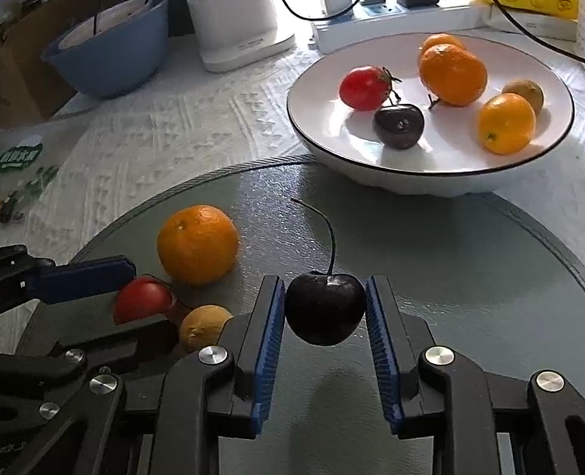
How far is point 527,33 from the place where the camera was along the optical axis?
0.705 ft

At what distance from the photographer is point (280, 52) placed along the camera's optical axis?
1.114 ft

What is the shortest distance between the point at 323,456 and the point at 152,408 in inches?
2.94

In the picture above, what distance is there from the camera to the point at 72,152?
0.305 m

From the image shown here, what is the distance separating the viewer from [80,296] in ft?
0.549

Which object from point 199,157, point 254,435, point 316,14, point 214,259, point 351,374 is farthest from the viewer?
point 316,14

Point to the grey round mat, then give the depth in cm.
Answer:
(509,277), 14.0 cm

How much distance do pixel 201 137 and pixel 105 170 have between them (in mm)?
87

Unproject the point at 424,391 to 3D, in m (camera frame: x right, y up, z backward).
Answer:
(0.028, -0.035, -0.074)

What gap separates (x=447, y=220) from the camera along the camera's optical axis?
0.168 m

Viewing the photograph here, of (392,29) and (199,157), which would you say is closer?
(199,157)

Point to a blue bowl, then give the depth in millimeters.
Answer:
(113, 48), 299 millimeters

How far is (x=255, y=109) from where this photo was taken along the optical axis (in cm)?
27.6

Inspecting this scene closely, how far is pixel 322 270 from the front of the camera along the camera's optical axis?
0.168m

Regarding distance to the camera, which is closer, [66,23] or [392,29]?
[392,29]

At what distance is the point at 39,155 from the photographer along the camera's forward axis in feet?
1.057

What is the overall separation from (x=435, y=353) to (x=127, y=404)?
0.232 feet

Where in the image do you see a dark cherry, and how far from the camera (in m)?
(324, 307), 0.113 m

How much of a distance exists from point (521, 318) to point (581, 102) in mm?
184

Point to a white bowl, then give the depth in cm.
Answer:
[539, 157], 13.5 cm

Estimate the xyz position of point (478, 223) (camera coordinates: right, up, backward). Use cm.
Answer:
(8.9, 0.5, -16.1)
